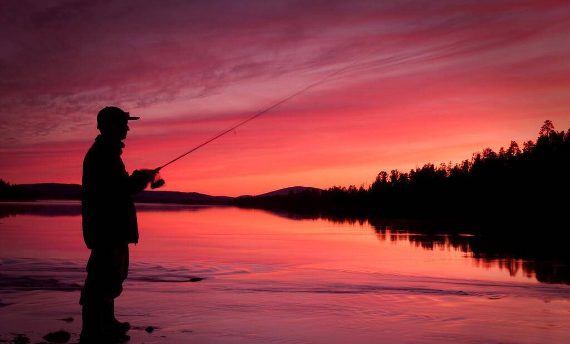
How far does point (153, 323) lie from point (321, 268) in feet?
22.3

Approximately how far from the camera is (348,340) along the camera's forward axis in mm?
5348

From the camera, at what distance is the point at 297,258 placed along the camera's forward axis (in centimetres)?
1462

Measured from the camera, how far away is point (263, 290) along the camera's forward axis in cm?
850

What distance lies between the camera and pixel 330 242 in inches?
834

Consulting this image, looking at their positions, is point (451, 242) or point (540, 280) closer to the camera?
point (540, 280)

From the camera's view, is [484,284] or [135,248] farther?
[135,248]

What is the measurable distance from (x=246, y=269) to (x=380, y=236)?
1442 centimetres

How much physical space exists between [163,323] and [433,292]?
15.8 ft

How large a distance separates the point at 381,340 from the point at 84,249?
1329 cm

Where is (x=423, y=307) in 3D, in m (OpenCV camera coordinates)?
(2.00, 1.96, 7.21)

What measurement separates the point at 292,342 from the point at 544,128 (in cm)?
7121

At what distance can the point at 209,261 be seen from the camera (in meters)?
13.4

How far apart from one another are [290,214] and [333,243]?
4920cm

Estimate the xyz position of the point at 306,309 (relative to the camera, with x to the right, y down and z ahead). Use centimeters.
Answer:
(31, 192, 695)

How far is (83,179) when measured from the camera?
4949 millimetres

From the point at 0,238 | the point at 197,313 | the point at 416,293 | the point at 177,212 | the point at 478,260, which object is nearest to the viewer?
the point at 197,313

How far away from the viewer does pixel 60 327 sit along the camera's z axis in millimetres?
5512

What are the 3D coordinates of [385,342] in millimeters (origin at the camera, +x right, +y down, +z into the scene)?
(1070, 1814, 5324)

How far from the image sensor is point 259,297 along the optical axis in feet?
25.7

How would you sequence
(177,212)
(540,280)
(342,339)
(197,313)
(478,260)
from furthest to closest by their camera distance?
(177,212) > (478,260) > (540,280) > (197,313) > (342,339)

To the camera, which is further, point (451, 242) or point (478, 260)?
point (451, 242)

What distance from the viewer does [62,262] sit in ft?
39.7
